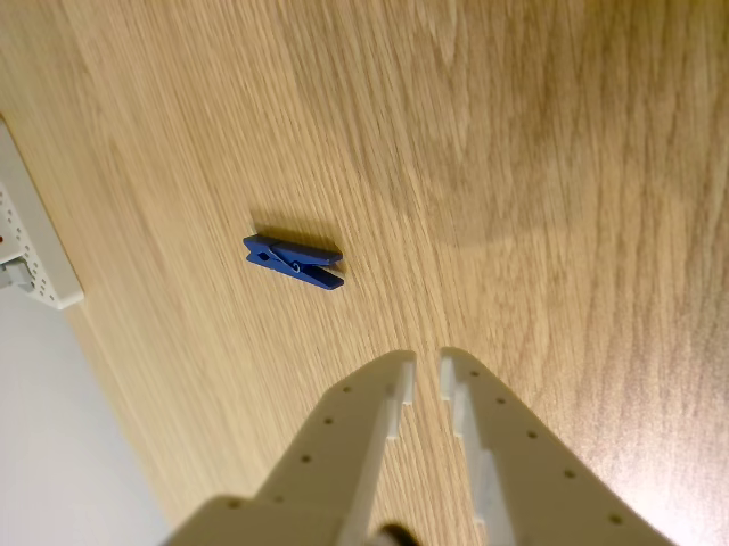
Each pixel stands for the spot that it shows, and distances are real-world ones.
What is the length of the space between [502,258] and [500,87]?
1.68 inches

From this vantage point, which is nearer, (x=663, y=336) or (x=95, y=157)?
(x=663, y=336)

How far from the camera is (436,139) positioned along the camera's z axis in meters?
0.12

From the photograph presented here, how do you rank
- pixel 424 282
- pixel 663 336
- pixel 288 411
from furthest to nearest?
pixel 288 411, pixel 424 282, pixel 663 336

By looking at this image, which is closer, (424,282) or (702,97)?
(702,97)

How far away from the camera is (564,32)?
0.09 meters

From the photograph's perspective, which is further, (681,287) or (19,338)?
(19,338)

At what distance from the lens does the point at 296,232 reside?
0.18m

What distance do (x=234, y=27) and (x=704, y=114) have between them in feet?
0.45

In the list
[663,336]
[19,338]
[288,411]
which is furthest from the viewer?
[19,338]

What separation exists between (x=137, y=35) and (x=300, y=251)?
11.6 cm

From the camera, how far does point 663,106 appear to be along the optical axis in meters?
0.08

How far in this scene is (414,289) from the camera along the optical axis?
5.93 inches

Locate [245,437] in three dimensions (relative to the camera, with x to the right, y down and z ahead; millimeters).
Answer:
(-66, 110, 299)

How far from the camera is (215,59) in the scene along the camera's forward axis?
0.535ft

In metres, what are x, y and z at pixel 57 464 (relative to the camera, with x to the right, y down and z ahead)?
(-0.310, 0.217, 0.434)

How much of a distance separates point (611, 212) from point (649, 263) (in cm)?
1.4

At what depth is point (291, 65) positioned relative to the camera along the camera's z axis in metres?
0.14

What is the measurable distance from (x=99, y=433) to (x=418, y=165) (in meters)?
0.49

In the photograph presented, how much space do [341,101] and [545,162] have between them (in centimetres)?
5.9

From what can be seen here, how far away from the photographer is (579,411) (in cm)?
12.7

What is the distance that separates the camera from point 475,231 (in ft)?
0.42

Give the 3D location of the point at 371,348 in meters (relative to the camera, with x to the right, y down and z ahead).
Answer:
(0.006, 0.031, 0.177)
